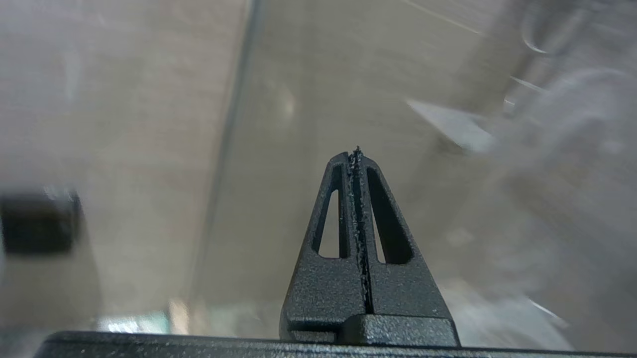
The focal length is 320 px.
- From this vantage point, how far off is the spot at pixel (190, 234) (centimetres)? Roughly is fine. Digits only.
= 67
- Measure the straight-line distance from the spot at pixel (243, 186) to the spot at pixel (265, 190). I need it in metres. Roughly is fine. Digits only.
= 0.04
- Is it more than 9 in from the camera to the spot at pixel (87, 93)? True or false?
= True.
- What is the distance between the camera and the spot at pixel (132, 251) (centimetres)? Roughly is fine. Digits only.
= 65
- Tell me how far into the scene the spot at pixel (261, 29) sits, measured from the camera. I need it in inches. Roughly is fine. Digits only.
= 18
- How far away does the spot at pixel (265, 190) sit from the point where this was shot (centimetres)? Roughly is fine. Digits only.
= 62
